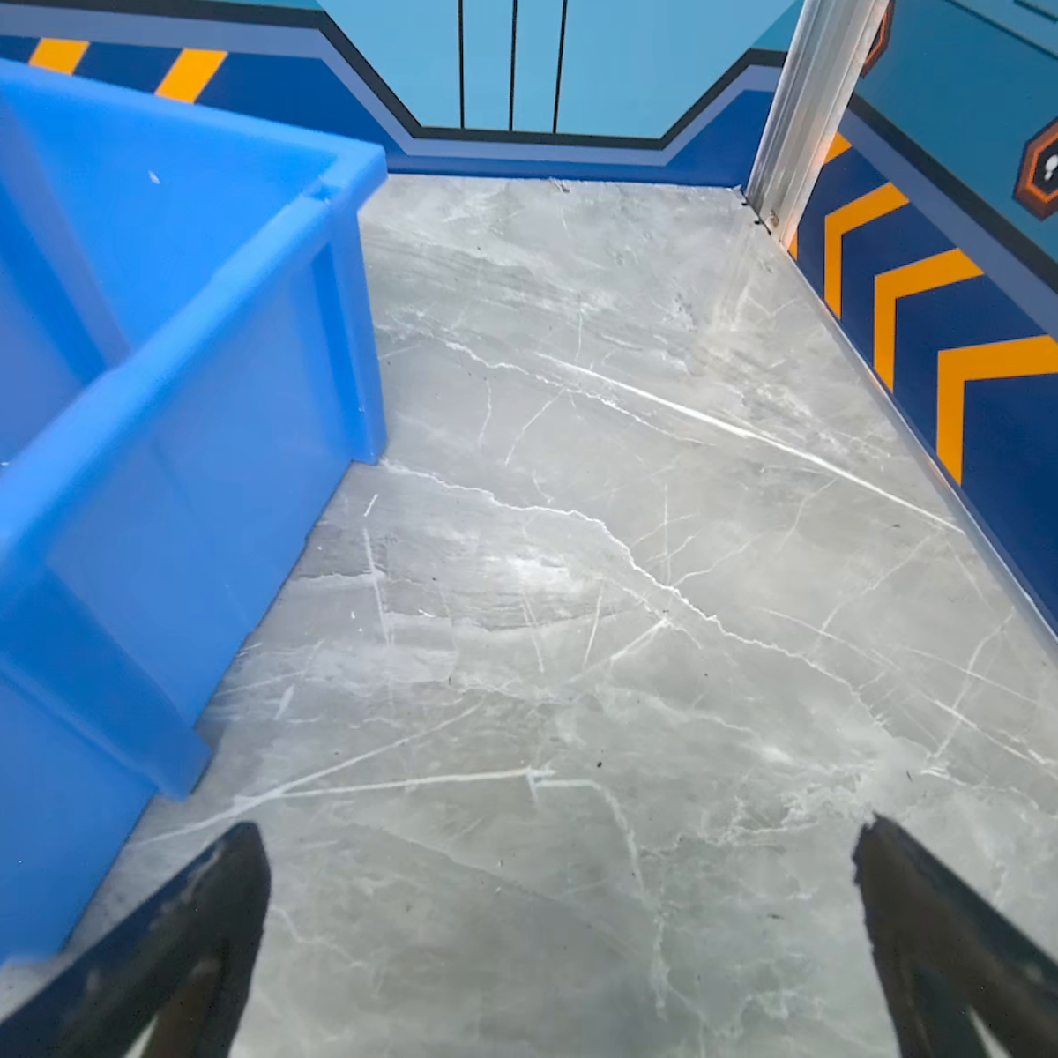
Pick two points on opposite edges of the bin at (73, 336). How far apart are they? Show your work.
Real size ~ 26.0 cm
Edges: (60, 76), (60, 946)
Size in pixels = 946 - 76 = 870 px
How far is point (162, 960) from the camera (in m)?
0.07
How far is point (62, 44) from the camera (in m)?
0.39
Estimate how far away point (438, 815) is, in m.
0.19
